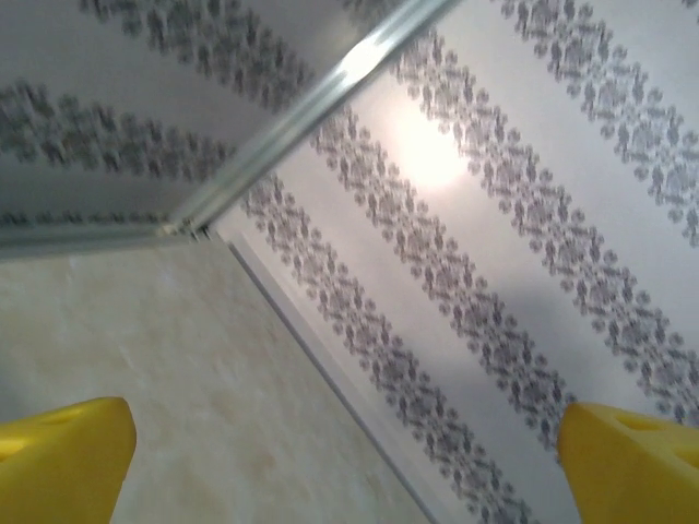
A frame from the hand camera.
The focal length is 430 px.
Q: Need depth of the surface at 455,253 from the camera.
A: Roughly 54.1 cm.
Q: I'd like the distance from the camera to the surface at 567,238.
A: It's 50.7 cm away.
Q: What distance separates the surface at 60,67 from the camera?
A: Roughly 28.2 cm.
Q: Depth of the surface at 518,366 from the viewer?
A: I'd say 53.7 cm.
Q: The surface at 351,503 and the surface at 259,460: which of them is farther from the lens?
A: It would be the surface at 351,503.
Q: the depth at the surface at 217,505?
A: The surface at 217,505 sits about 31.8 cm away.
